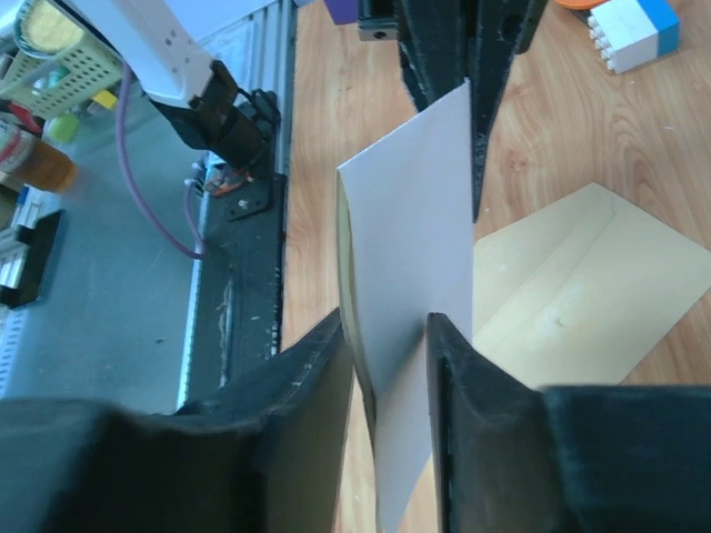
How far forward, along the gripper's axis, is the blue-and-white brick from the tips of the jaws in millimeters? 371 mm
left or right for the blue-and-white brick Right
